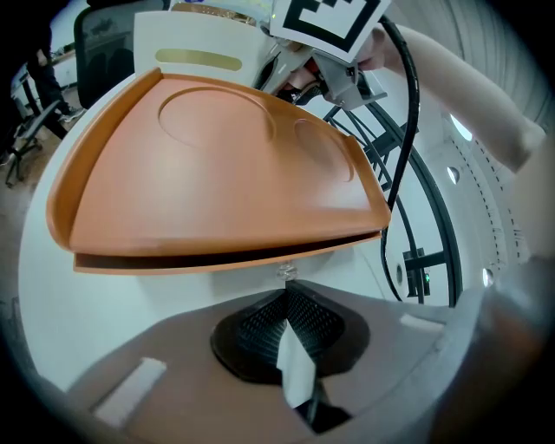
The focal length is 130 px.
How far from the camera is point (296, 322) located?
0.09 m

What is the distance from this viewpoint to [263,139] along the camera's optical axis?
82 mm

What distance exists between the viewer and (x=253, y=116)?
82 mm

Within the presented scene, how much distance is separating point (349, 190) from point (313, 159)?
48 millimetres

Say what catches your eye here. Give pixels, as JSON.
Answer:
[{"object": "orange box", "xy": [216, 174]}]

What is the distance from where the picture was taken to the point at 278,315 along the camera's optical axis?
0.281 feet

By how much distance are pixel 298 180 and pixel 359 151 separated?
125 millimetres

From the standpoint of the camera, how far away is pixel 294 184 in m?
0.09

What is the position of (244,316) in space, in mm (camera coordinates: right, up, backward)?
(-18, -51, -59)

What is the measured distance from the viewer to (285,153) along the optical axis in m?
0.09

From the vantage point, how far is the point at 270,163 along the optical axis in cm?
8.0

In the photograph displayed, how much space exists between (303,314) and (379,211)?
133 millimetres

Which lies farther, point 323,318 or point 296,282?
point 296,282

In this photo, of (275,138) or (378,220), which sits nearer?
(275,138)

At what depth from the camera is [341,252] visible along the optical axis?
212 mm

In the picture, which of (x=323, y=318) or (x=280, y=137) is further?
(x=280, y=137)

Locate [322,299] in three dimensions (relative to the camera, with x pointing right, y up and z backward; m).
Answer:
(0.025, -0.047, -0.069)

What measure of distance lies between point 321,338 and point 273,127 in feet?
0.50
